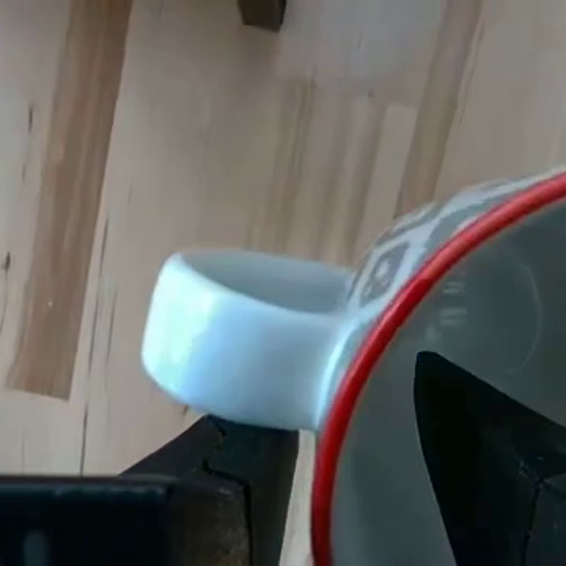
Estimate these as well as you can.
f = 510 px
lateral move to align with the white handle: Left 2cm
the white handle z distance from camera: 6cm
